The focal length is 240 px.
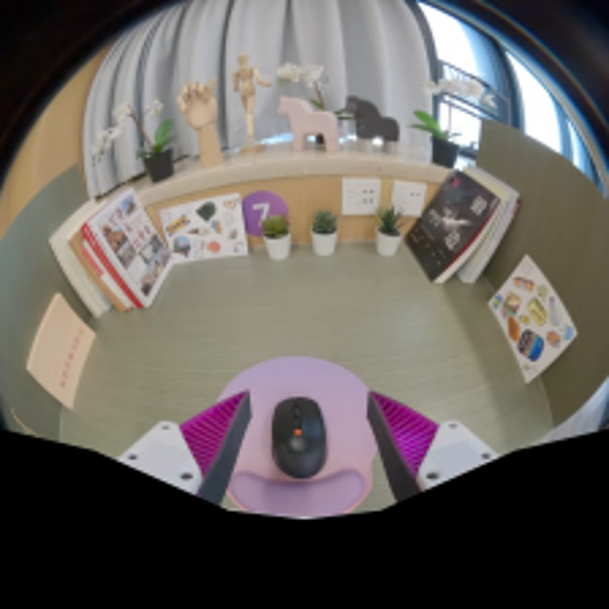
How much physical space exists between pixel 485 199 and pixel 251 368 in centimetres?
53.4

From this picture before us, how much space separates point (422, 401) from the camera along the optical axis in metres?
0.294

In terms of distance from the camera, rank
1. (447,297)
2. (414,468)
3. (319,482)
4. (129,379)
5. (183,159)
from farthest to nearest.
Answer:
(183,159)
(447,297)
(129,379)
(319,482)
(414,468)

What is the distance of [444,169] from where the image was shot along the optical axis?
17.03 inches

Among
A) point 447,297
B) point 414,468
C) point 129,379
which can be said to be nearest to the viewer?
point 414,468

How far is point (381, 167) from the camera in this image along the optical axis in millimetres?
439

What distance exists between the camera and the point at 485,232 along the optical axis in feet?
1.168

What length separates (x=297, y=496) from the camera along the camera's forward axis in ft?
0.667

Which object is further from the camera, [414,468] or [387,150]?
[387,150]

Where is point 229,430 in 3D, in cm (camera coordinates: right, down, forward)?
(-3.8, 6.4, 10.3)

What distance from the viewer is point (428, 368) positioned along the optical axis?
1.081 feet

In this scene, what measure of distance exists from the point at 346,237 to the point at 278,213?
17.8 centimetres

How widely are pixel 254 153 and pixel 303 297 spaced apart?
406 millimetres

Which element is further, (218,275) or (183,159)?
(183,159)

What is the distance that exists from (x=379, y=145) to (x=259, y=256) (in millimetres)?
484

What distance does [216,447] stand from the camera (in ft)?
0.291

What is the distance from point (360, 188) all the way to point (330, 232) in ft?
0.398

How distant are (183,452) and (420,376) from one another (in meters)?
0.338

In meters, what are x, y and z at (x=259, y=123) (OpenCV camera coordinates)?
(-0.157, -0.623, 0.636)

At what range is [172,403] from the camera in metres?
0.304

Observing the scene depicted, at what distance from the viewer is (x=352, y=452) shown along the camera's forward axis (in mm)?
250

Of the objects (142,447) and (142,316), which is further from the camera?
(142,316)

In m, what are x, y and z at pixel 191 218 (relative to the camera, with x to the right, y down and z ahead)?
(-0.269, -0.201, 0.493)
